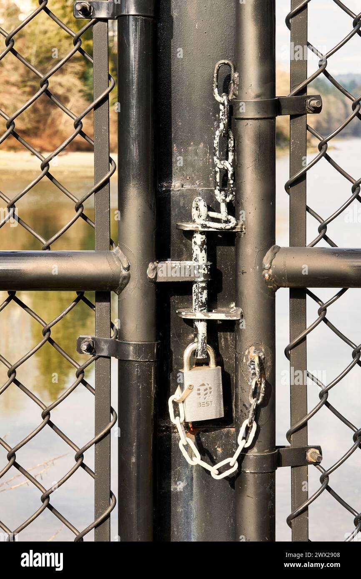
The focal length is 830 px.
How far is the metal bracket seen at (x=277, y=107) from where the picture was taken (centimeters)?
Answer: 91.1 cm, roughly.
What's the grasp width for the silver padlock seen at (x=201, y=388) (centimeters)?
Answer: 4.5 cm or so.
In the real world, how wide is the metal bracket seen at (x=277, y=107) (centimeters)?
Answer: I'd say 2.1 cm.
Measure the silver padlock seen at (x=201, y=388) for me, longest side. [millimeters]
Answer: It measures roughly 87 mm.
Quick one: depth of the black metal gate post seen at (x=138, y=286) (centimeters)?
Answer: About 90.1 cm from the camera.
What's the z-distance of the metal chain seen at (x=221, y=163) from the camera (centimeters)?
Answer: 91.2 cm.
